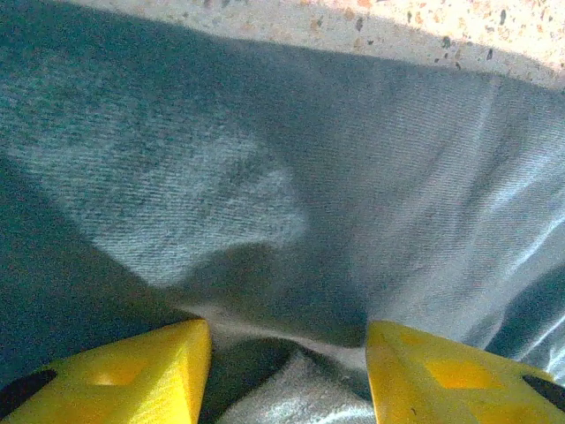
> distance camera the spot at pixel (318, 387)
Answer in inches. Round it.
About 4 inches.
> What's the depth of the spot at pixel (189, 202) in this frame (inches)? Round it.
3 inches from the camera.
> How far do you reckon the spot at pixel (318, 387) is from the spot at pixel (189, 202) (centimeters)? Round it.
I get 6 centimeters.
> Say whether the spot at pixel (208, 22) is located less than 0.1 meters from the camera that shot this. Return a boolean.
True
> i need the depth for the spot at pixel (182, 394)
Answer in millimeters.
The camera is 72 millimeters from the spot at pixel (182, 394).
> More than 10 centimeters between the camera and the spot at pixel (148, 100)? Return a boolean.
False
